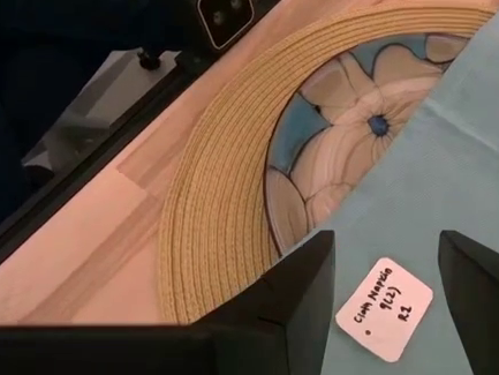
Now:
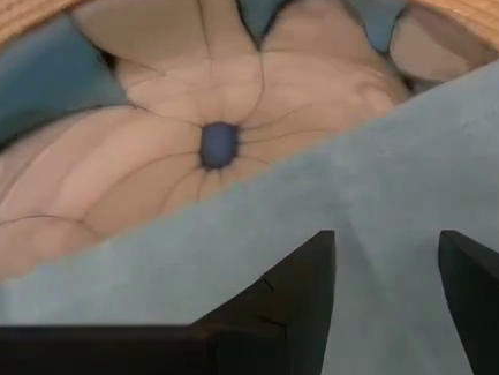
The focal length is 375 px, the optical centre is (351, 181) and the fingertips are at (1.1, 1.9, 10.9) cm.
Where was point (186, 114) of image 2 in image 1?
[357, 119]
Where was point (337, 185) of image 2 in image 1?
[442, 115]
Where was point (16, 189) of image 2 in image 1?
[310, 179]
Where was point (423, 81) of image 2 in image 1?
[446, 62]
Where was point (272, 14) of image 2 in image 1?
[373, 62]
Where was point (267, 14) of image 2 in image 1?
[372, 63]
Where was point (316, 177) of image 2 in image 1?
[431, 116]
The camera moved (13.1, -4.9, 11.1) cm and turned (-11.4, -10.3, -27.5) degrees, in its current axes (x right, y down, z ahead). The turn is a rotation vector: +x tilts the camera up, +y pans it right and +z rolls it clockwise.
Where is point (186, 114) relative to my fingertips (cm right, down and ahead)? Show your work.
In image 1: (357, 119)
Lens distortion: small
With the camera's turn undone = (357, 119) rotated by (11.4, 10.3, 27.5) degrees = (474, 66)
Shift in x = 474 - 186 = 288 px
Pixels from centre = 474 - 351 = 123 px
Depth = (focal length * move right - pixels from centre * move ahead) / shift = (375 * 13.1 - 123 * 11.1) / 288 = (4912.5 - 1365.3) / 288 = 3547.2 / 288 = 12.3 cm
Right of the camera = (x - centre x) * depth / focal length = (186 - 351) * 12.3 / 375 = -5.4 cm
Down from the camera = (y - centre y) * depth / focal length = (114 - 181) * 12.3 / 375 = -2.2 cm
Offset = (right, down, depth) - fingertips = (-5.4, -2.2, 12.3) - (1.1, 1.9, 10.9) = (-6.5, -4.1, 1.4) cm
Would closing now pinch that exact spot? no
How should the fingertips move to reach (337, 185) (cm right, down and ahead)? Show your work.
In image 1: (442, 115)
Lens distortion: small
With the camera's turn undone = (442, 115) rotated by (11.4, 10.3, 27.5) degrees = (563, 103)
Shift in x = 563 - 337 = 226 px
Pixels from centre = 563 - 351 = 212 px
Depth = (focal length * move right - pixels from centre * move ahead) / shift = (375 * 13.1 - 212 * 11.1) / 226 = (4912.5 - 2353.2) / 226 = 2559.3 / 226 = 11.3 cm
Right of the camera = (x - centre x) * depth / focal length = (337 - 351) * 11.3 / 375 = -0.4 cm
Down from the camera = (y - centre y) * depth / focal length = (185 - 181) * 11.3 / 375 = 0.1 cm
Offset = (right, down, depth) - fingertips = (-0.4, 0.1, 11.3) - (1.1, 1.9, 10.9) = (-1.5, -1.8, 0.4) cm
Would closing now pinch that exact spot? maybe
